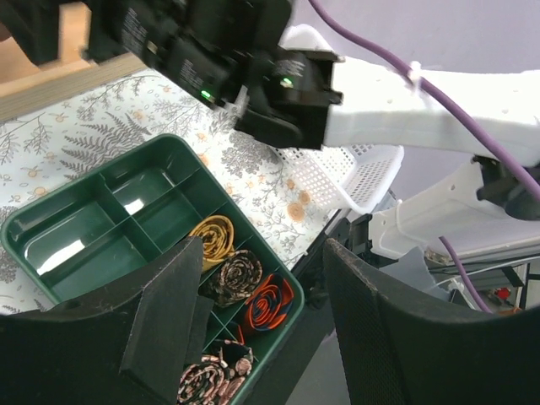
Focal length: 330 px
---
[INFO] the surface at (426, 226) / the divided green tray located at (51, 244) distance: 18 in
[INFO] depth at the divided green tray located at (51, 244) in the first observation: 15 in
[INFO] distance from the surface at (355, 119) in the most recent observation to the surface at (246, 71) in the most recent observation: 4 in
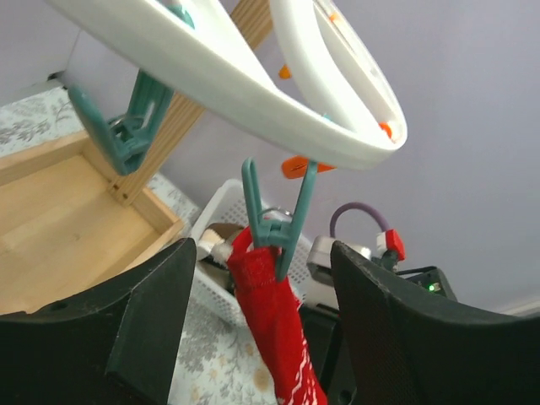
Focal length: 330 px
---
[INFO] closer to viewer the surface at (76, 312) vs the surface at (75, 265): the surface at (76, 312)
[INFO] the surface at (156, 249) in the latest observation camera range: 21 in
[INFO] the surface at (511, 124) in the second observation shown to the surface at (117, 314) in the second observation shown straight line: 25 in
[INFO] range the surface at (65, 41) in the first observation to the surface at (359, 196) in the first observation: 22 in
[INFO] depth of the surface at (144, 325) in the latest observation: 4 in
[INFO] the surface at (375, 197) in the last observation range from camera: 25 in
